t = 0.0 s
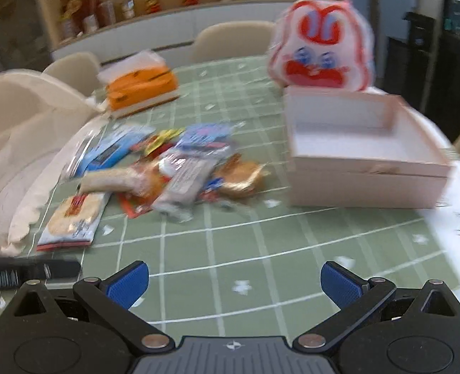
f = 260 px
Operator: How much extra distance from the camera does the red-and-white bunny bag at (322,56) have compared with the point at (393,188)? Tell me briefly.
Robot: Close to 7.4 inches.
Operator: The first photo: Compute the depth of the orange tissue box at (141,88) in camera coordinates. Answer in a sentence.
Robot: The depth is 21.0 inches.
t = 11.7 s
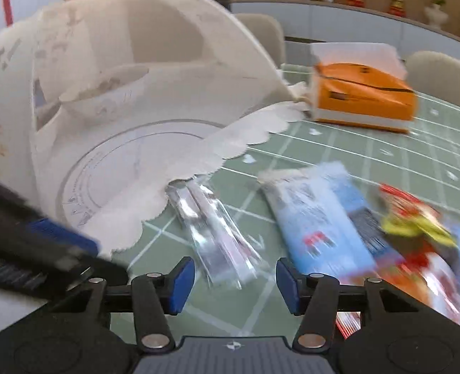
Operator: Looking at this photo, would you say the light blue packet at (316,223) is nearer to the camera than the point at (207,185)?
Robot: yes
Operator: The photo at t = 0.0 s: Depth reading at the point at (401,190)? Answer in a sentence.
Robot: It's roughly 9.7 inches from the lens.
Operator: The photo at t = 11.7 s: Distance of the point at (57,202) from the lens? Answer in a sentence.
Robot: It's about 10.4 inches away.
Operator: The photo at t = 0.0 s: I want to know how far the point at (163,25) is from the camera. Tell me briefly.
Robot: Close to 46.7 inches.
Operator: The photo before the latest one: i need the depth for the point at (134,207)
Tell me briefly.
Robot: Depth: 12.9 inches.
